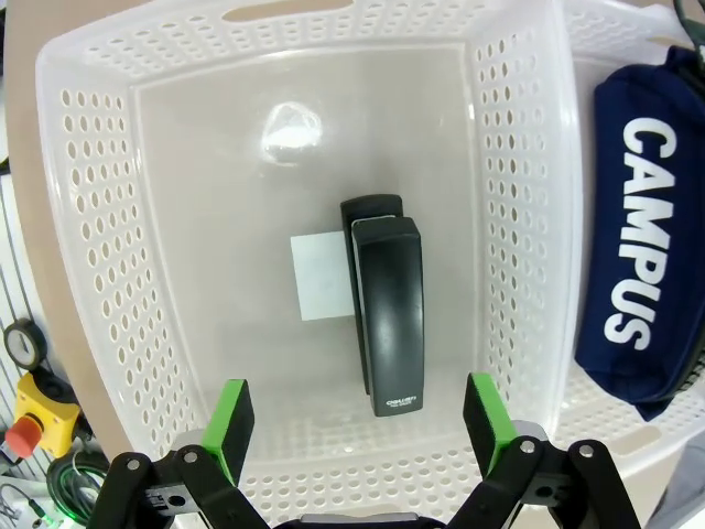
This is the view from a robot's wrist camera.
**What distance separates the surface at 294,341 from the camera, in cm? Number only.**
23.4

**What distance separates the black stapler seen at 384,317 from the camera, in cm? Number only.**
18.1

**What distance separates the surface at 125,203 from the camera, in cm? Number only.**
17.8

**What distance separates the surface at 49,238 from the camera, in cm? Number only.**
20.0

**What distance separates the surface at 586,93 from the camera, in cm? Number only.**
20.3

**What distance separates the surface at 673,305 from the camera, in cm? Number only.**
18.4

